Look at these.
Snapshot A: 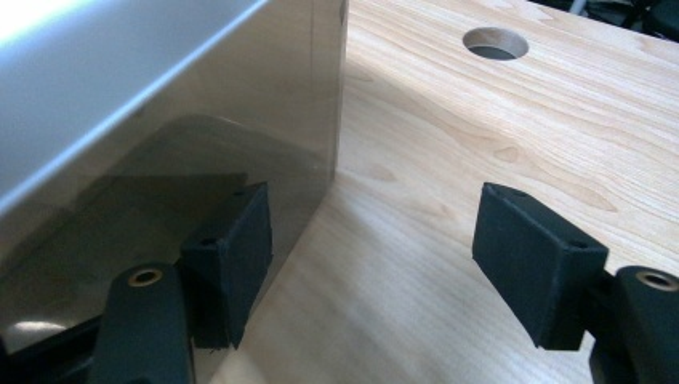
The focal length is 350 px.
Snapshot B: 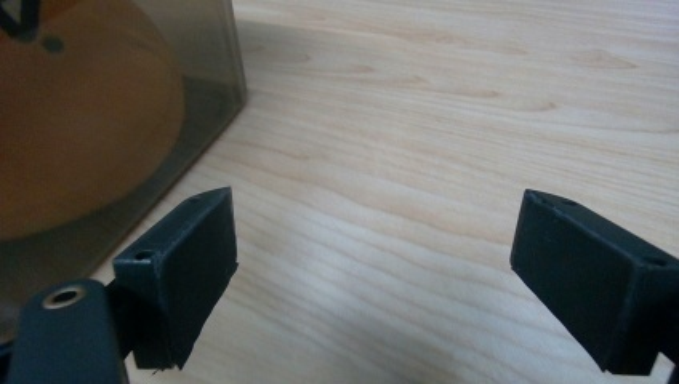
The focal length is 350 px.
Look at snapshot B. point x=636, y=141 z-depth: 19 cm
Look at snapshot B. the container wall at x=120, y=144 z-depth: 15 cm
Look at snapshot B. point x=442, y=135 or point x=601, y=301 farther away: Point x=442, y=135
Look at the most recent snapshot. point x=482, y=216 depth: 16 cm
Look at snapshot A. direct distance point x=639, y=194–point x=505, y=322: 11 cm
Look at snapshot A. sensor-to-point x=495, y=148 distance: 20 cm
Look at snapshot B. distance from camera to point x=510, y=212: 16 cm
